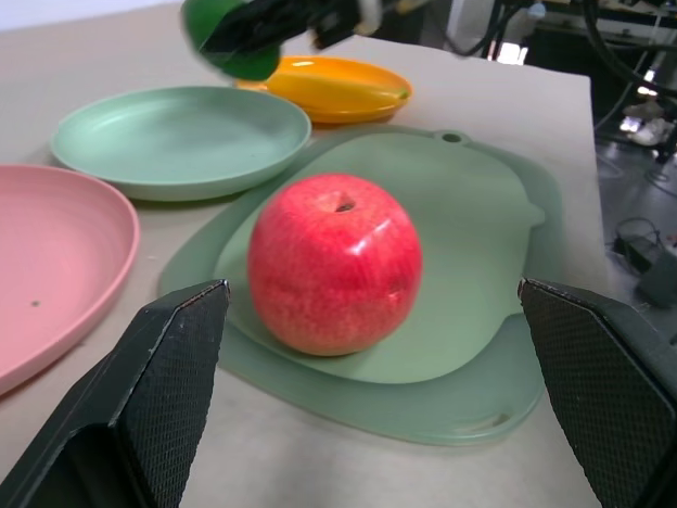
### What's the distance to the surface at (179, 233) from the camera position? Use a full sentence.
The z-distance from the camera to the surface at (179, 233) is 25.9 cm.

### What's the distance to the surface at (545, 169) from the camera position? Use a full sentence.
The z-distance from the camera to the surface at (545, 169) is 37.1 cm.

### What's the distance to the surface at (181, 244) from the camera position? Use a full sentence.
The z-distance from the camera to the surface at (181, 244) is 25.0 cm.

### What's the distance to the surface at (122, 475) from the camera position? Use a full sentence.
The z-distance from the camera to the surface at (122, 475) is 5.8 cm.

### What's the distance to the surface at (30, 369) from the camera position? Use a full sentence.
The z-distance from the camera to the surface at (30, 369) is 16.7 cm.

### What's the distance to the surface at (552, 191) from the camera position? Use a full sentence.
The z-distance from the camera to the surface at (552, 191) is 34.1 cm.

